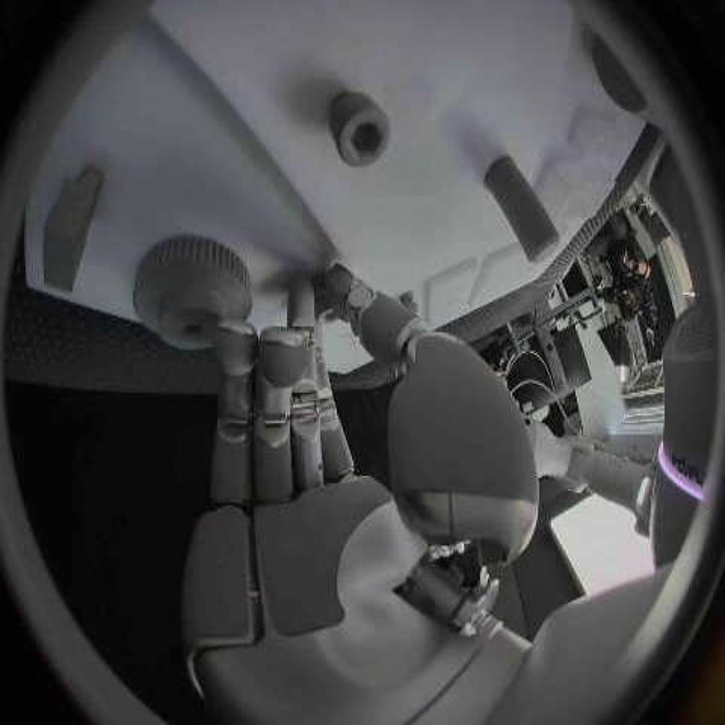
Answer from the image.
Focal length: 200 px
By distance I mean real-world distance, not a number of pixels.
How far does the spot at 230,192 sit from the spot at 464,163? Around 92 mm
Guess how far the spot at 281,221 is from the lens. Around 77 mm
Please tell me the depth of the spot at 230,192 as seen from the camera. Around 55 mm
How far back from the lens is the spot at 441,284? Around 165 mm
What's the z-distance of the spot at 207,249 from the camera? Around 66 mm
